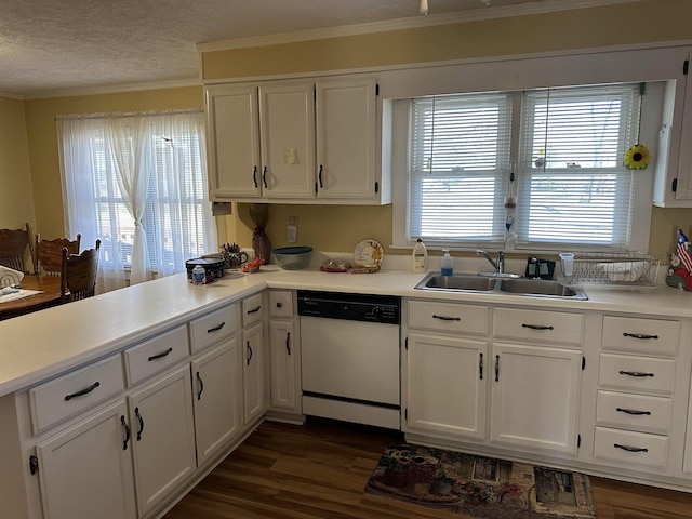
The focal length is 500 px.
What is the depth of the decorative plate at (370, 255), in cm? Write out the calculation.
Edges: (368, 239), (368, 272)
Real size ~ 22.1 cm
Size in the image = 272 - 239 = 33 px
Distance = focal length * real size / size in the image = 500 * 22.1 / 33 = 334.8 cm
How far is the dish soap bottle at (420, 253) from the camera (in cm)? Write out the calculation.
Edges: (419, 238), (419, 272)
Real size ~ 22.0 cm
Size in the image = 272 - 238 = 34 px
Distance = focal length * real size / size in the image = 500 * 22.0 / 34 = 323.5 cm
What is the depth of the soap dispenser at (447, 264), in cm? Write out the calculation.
Edges: (447, 249), (446, 276)
Real size ~ 16.2 cm
Size in the image = sqrt((447 - 446)**2 + (276 - 249)**2) = 27 px
Distance = focal length * real size / size in the image = 500 * 16.2 / 27 = 300.0 cm
